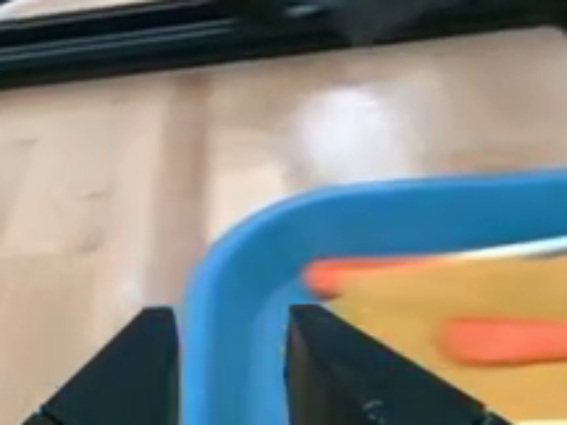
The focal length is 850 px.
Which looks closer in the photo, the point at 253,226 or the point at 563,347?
the point at 563,347

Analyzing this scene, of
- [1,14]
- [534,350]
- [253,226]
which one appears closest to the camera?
[534,350]

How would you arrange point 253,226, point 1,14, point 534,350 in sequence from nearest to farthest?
point 534,350 < point 253,226 < point 1,14

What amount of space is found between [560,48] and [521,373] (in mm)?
262

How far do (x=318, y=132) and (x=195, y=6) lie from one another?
0.469 feet

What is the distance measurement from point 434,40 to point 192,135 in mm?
163

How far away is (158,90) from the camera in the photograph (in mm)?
486

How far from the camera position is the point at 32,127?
46.1cm

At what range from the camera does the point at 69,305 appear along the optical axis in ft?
1.077

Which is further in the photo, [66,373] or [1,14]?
[1,14]

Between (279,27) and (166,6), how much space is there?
7.7 centimetres

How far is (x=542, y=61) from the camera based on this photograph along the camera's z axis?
47.5 centimetres

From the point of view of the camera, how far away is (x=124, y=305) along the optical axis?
1.071 feet

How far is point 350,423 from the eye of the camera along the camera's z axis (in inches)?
3.25

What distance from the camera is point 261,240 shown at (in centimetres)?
32.2

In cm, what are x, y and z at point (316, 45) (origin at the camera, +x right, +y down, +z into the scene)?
(1.7, -9.8, 50.6)

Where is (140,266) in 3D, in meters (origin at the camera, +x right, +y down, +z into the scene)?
(-0.060, 0.022, 0.347)

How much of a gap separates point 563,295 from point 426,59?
8.74 inches

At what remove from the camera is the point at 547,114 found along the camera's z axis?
0.425m

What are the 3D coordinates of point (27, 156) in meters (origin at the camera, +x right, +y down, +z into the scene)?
(-0.136, -0.030, 0.432)

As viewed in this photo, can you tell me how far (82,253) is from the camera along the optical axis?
35.7 centimetres

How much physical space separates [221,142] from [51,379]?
172mm
